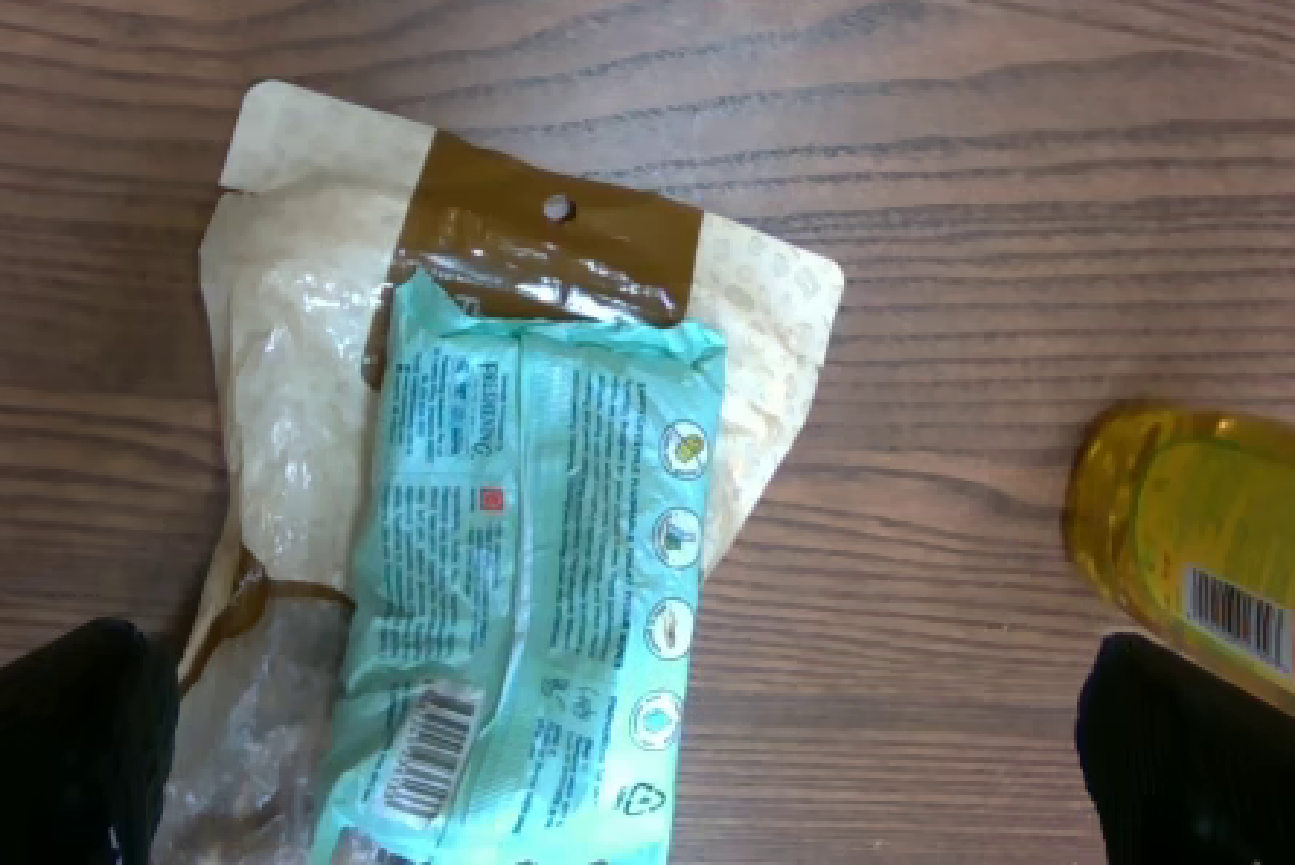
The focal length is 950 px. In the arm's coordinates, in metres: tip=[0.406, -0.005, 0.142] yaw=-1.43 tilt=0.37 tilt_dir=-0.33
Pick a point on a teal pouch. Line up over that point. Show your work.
Teal pouch: pixel (542, 452)
Going straight down, the gripper lands at: (519, 441)
Error right in the image ≈ 0.005 m
Error up in the image ≈ -0.003 m
Image right, in the arm's axes = (cos(yaw), sin(yaw)) = (cos(-1.43), sin(-1.43)) = (0.140, -0.990)
Image up, in the arm's axes = (-sin(yaw), cos(yaw)) = (0.990, 0.140)
Move = error right × image right + error up × image up = 0.005 × (0.140, -0.990) + (-0.003) × (0.990, 0.140) = (-0.002, -0.005) m
Target = tip + move = (0.406, -0.005) + (-0.002, -0.005) = (0.404, -0.010) m
Length of the move = √((-0.002)² + (-0.005)²) = 0.005 m
Already lined up (within 0.02 m)? 0.005 < 0.02, so yes
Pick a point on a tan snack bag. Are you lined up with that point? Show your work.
Tan snack bag: pixel (368, 199)
Going straight down, the gripper lands at: (519, 441)
Error right in the image ≈ -0.032 m
Error up in the image ≈ 0.050 m
Image right, in the arm's axes = (cos(yaw), sin(yaw)) = (cos(-1.43), sin(-1.43)) = (0.140, -0.990)
Image up, in the arm's axes = (-sin(yaw), cos(yaw)) = (0.990, 0.140)
Move = error right × image right + error up × image up = -0.032 × (0.140, -0.990) + 0.050 × (0.990, 0.140) = (0.045, 0.039) m
Target = tip + move = (0.406, -0.005) + (0.045, 0.039) = (0.451, 0.034) m
Length of the move = √(0.045² + 0.039²) = 0.060 m
Lined up (within 0.02 m)? 0.060 ≥ 0.02, so no
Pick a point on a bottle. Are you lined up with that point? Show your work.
Bottle: pixel (1255, 534)
Going straight down, the gripper lands at: (519, 441)
Error right in the image ≈ 0.166 m
Error up in the image ≈ -0.025 m
Image right, in the arm's axes = (cos(yaw), sin(yaw)) = (cos(-1.43), sin(-1.43)) = (0.140, -0.990)
Image up, in the arm's axes = (-sin(yaw), cos(yaw)) = (0.990, 0.140)
Move = error right × image right + error up × image up = 0.166 × (0.140, -0.990) + (-0.025) × (0.990, 0.140) = (-0.002, -0.168) m
Target = tip + move = (0.406, -0.005) + (-0.002, -0.168) = (0.404, -0.173) m
Length of the move = √((-0.002)² + (-0.168)²) = 0.168 m
Lined up (within 0.02 m)? 0.168 ≥ 0.02, so no
